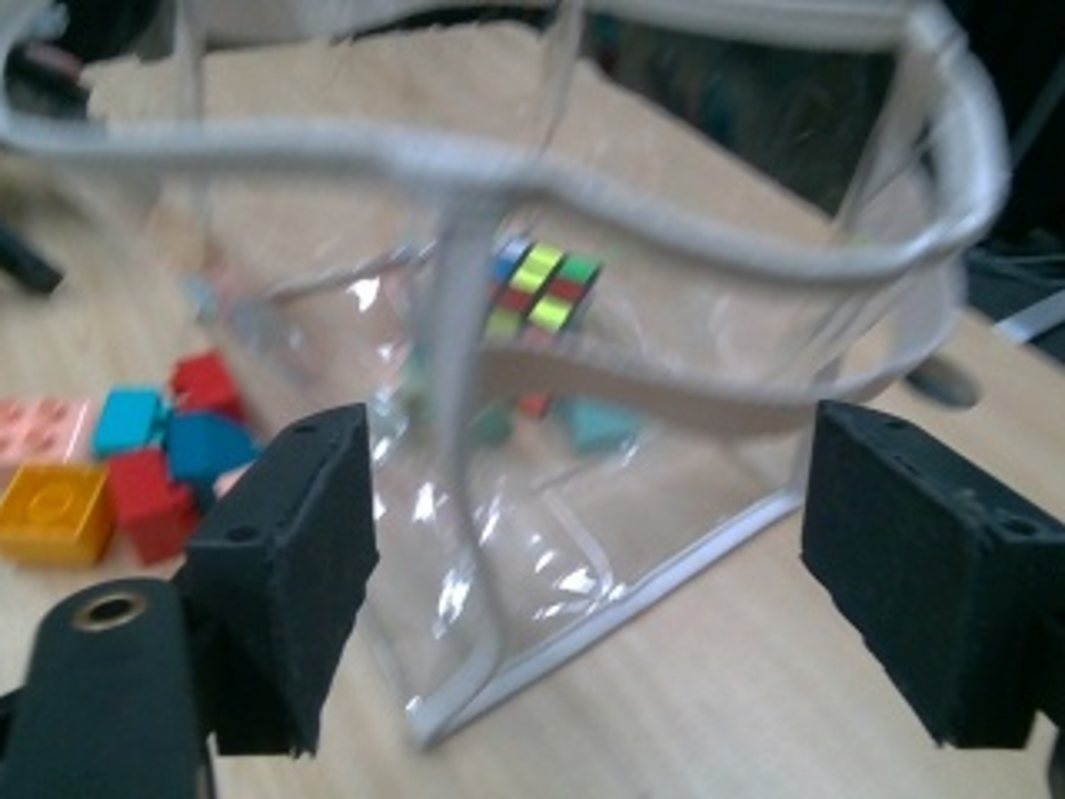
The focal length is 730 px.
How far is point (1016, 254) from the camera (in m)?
1.863
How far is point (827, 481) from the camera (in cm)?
9.2
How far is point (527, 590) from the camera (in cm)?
28.6
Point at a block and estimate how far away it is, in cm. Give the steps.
Location: (51, 524)
Edge pixels: (49, 467), (49, 564)
Size in the image = 564 - 467 = 97 px
Physical size ≈ 3.7 cm
Depth = focal length × physical size / size in the image = 730 × 3.7 / 97 = 27.8 cm
